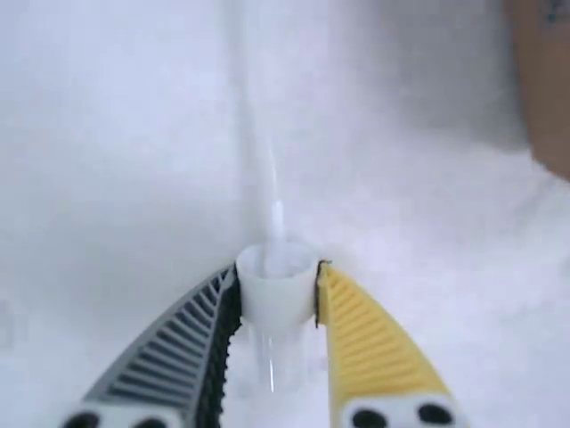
(1) What distance is point (413, 209) from the camera at? Answer in cm. Return JSON.
Solution: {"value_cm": 12.3}
(2) Which is closer: point (297, 390), point (329, 104)? Return JSON.
Solution: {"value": "point (329, 104)"}
(3) Is point (111, 87) less than 20 cm away from where the picture was taken? Return JSON.
Solution: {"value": true}
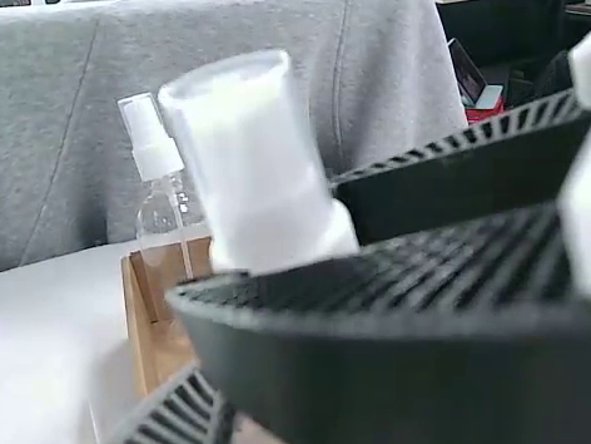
(4) What distance is point (159, 336) from the camera at? Answer in cm. Return JSON.
Solution: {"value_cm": 36.3}
(5) Which is closer: point (463, 143), point (381, 21)? Return JSON.
Solution: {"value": "point (463, 143)"}
(6) Is point (178, 37) less than 70 cm away from where the picture was taken? Return JSON.
Solution: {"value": true}
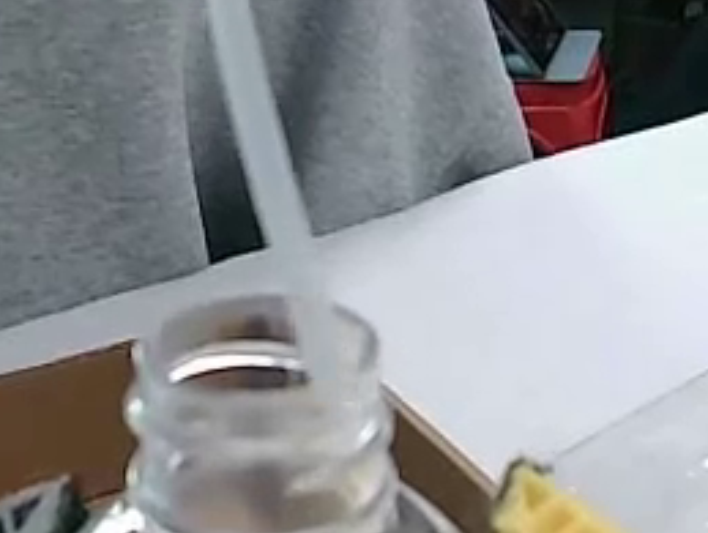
(7) What distance is point (121, 258) from the camera at? Answer in cm. Return JSON.
Solution: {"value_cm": 52.8}
(8) Which is closer: point (105, 299), point (649, 449)? Return JSON.
Solution: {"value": "point (649, 449)"}
(9) Is point (146, 132) less than 20 cm away from where the picture was taken? Return JSON.
Solution: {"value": false}
